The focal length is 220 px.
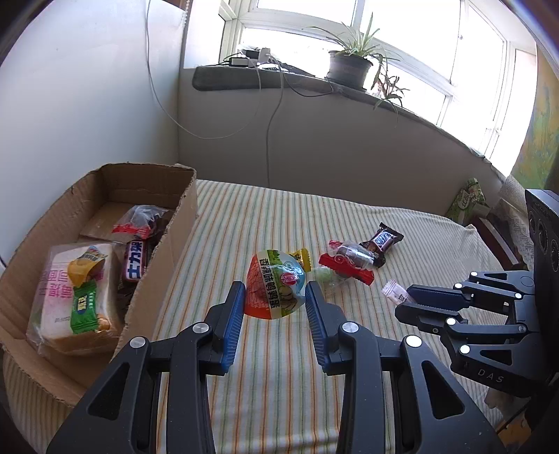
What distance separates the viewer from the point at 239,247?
0.773 feet

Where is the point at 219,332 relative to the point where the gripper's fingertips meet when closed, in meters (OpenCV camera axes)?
(-0.021, 0.004, -0.056)

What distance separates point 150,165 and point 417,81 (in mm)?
1715

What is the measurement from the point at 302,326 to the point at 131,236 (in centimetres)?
17.4

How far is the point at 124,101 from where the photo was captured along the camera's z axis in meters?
0.281

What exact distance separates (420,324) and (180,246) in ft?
0.732

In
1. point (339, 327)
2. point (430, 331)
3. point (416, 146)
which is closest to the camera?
point (339, 327)

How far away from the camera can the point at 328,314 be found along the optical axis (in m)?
0.087

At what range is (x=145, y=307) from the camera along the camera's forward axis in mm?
122

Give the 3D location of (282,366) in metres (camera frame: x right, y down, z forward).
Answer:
(0.006, 0.106, 0.145)

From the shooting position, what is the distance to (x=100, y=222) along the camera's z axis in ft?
0.697

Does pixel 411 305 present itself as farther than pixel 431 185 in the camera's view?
No

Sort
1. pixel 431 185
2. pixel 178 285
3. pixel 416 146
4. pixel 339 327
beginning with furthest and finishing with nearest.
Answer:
pixel 431 185, pixel 416 146, pixel 178 285, pixel 339 327

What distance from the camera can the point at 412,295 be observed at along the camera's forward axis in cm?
15.1

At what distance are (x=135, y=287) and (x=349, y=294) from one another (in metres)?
0.206

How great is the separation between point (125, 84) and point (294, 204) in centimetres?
39.9

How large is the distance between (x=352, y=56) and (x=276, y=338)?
0.701 meters

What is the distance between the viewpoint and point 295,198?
0.328m

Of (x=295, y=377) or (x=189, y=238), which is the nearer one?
(x=295, y=377)

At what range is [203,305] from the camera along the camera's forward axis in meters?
0.176

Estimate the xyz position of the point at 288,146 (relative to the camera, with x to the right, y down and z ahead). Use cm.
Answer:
(4.0, -25.8, 61.3)

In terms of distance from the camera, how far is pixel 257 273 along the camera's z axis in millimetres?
119

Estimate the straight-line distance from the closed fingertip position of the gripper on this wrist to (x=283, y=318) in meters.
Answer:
0.067

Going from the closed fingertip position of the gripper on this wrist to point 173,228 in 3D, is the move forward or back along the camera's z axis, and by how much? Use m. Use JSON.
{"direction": "forward", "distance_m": 0.035}

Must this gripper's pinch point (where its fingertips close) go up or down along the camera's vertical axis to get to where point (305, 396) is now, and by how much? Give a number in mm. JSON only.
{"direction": "down", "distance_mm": 91}

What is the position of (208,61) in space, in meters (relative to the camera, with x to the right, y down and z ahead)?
(-0.263, -0.668, 0.613)

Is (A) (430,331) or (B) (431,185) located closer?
(A) (430,331)
